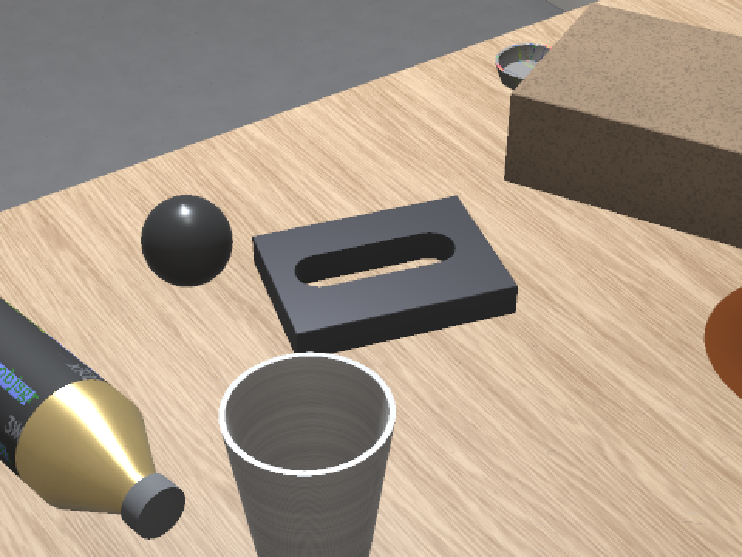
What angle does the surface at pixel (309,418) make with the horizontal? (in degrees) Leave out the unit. 83
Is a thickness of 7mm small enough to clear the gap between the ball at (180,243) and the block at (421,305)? yes
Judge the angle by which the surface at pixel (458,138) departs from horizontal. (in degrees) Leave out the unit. 0
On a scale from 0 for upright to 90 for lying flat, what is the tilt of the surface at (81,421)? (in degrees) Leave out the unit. 60
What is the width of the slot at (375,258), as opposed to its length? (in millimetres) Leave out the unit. 32
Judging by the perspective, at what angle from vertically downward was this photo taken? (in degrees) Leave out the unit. 52
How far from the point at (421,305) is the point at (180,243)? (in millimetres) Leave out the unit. 149
